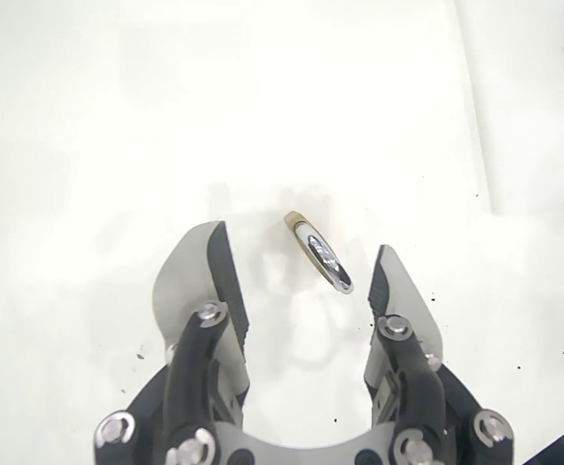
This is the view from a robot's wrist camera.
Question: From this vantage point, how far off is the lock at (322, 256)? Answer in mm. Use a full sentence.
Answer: Looking through the camera, the lock at (322, 256) is about 152 millimeters away.

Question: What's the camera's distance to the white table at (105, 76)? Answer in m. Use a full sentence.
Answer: The z-distance from the camera to the white table at (105, 76) is 0.168 meters.

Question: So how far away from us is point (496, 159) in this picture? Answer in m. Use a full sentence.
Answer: The camera sees point (496, 159) at a depth of 0.180 meters.

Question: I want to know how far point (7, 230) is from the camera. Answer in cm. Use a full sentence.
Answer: Point (7, 230) is at a depth of 17.4 centimeters.

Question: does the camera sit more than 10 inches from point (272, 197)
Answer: nope

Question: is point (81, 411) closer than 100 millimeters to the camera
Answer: nope

